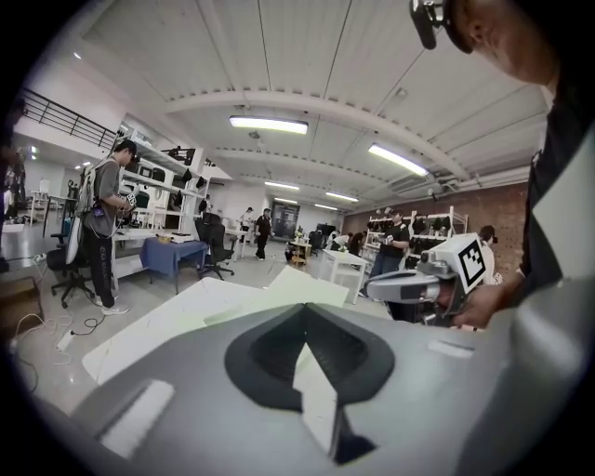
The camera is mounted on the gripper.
(1) Quick one: depth of point (330, 203) in centimetres? Tell me briefly.
Solution: Approximately 511 cm.
(2) For the log: distance between point (309, 231) and the folder at pixel (312, 284) in centimetres? Tell me briefly.
Solution: approx 494 cm
(3) Which is closest to the camera between point (291, 125) and the folder at pixel (312, 284)? Tell me briefly.
Solution: the folder at pixel (312, 284)
(4) How far is point (291, 125) to point (405, 189) in centimetres? Tell me briefly.
Solution: About 315 cm.
(5) How much distance separates the camera from point (273, 165) in centimetres? Answer in a sentence.
Solution: The camera is 400 cm from point (273, 165).
(6) What is the distance between the camera and point (335, 126) in centimetres? Tell me briefly.
Solution: About 197 cm from the camera.
(7) Can you tell how far point (405, 189) is from the camera in centimetres? Answer in a sentence.
Solution: That's 300 cm.
